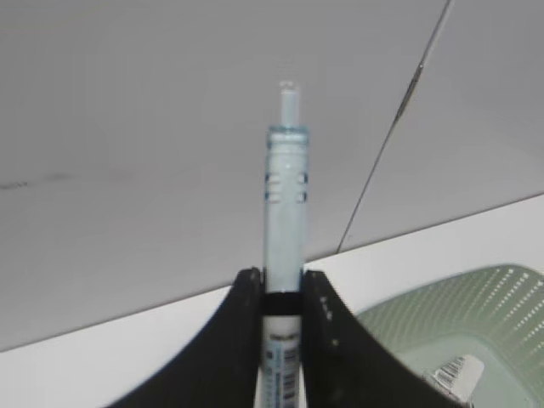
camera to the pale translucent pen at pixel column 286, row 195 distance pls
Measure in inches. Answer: About 4.2 inches from the camera.
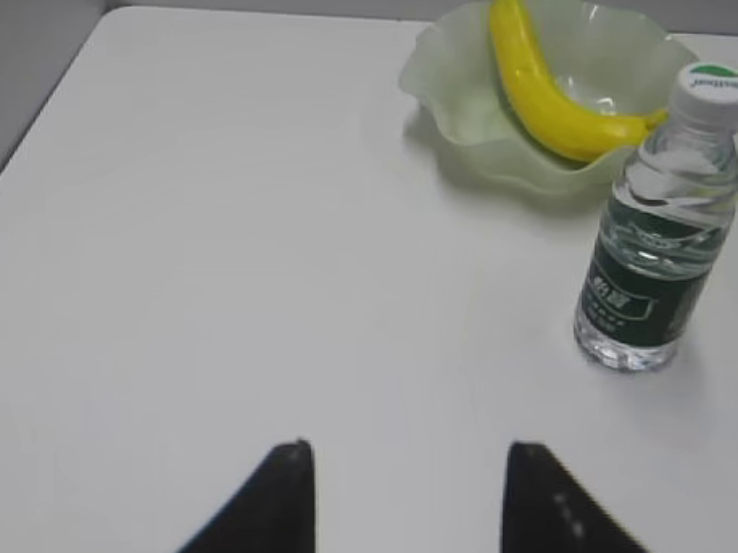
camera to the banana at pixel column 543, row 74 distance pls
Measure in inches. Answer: About 22.5 inches from the camera.
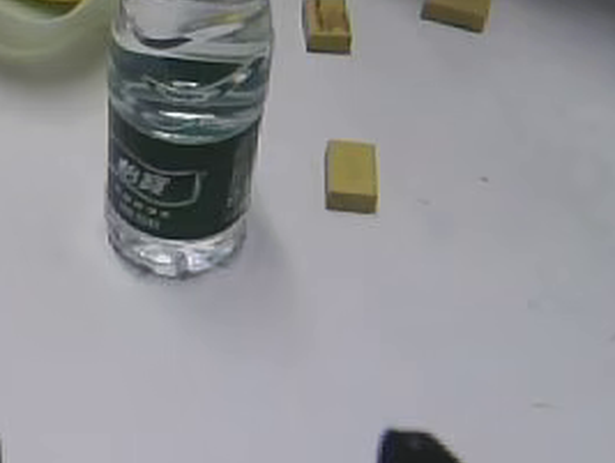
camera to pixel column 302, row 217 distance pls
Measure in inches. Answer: About 19.1 inches from the camera.
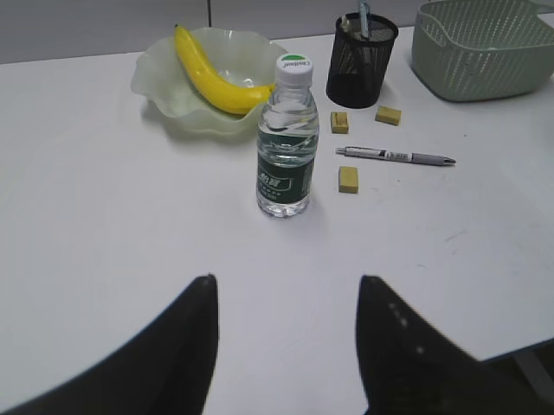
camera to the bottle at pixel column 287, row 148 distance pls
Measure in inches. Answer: About 15.2 inches from the camera.
